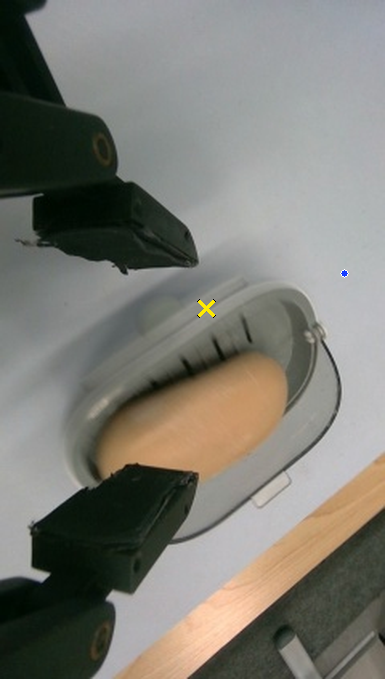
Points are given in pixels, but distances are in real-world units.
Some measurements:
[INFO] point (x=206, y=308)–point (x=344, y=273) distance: 11.6 centimetres
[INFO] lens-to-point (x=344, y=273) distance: 21.9 centimetres
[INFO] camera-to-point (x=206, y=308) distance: 15.2 centimetres
